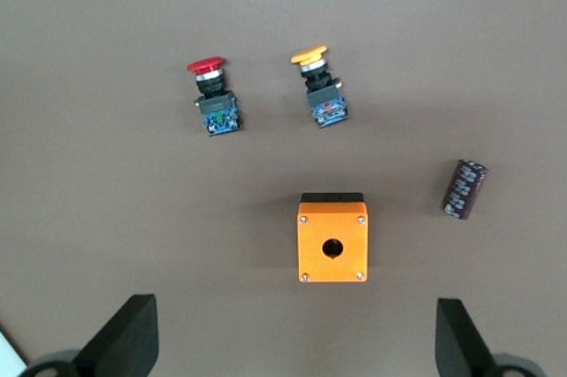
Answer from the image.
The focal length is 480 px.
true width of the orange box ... 71 millimetres
